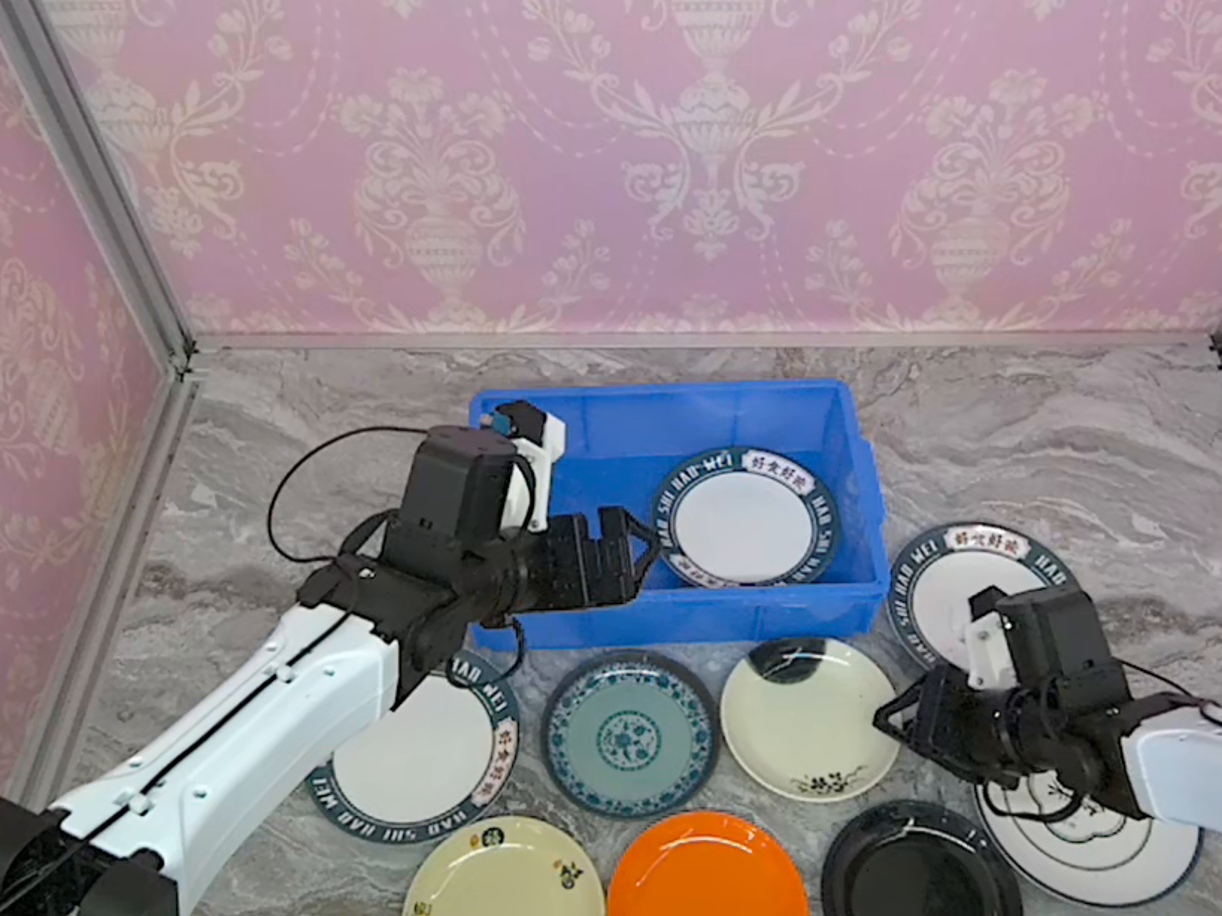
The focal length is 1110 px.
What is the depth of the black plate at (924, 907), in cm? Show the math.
Physical span ≈ 15.5 cm
Endpoints: (821, 907), (1028, 907)
Span in pixels = 1028 − 821 = 207 px
Depth = focal length × physical span / span in pixels = 1110 × 15.5 / 207 = 83.1 cm
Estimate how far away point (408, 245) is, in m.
1.177
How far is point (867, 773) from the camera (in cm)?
90.9
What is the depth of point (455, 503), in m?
0.651
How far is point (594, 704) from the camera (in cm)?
95.3
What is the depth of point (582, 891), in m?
0.852
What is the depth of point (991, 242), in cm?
117.1
